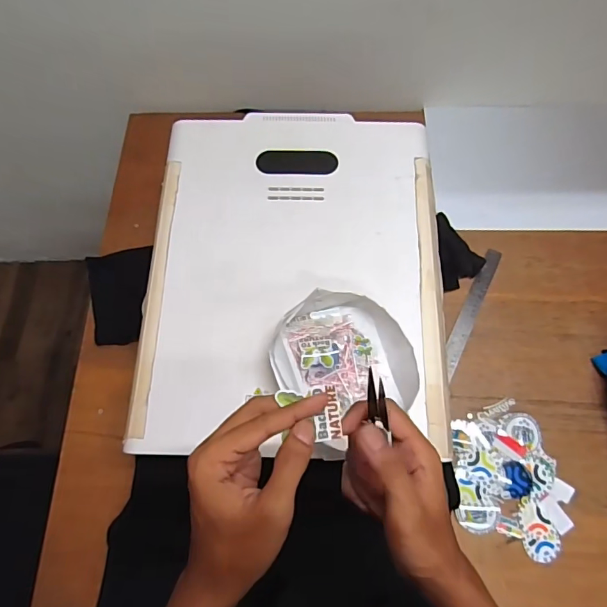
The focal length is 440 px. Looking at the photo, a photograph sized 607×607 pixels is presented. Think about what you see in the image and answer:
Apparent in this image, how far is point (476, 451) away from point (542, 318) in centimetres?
25.3

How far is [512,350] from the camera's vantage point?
751 mm

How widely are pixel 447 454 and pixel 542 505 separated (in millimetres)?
246

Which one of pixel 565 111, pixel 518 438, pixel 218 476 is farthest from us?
pixel 565 111

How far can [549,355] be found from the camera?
0.740 metres

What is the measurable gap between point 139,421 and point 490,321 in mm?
575

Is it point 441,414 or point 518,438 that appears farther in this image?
point 518,438

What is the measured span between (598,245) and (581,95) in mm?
342

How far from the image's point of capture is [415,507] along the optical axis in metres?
0.293

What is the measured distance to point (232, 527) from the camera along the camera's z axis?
0.915 feet

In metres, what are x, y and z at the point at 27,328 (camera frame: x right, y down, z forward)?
(-1.011, 0.093, 1.632)

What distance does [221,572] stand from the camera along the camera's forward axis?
0.931ft

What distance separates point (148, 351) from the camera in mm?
582

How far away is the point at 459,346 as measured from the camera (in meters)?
0.749

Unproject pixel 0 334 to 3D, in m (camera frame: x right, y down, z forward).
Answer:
(-1.116, 0.114, 1.638)

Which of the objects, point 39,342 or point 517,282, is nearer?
point 517,282

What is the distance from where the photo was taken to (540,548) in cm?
64.3

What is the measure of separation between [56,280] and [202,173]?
1304 mm

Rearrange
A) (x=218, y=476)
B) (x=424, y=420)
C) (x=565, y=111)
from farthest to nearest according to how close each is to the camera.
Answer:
(x=565, y=111) > (x=424, y=420) > (x=218, y=476)

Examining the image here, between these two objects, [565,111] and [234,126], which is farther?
[565,111]

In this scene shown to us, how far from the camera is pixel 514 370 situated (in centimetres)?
74.2

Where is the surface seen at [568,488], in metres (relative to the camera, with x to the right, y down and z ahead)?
(0.397, 0.277, 0.666)

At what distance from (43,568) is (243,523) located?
0.544 meters
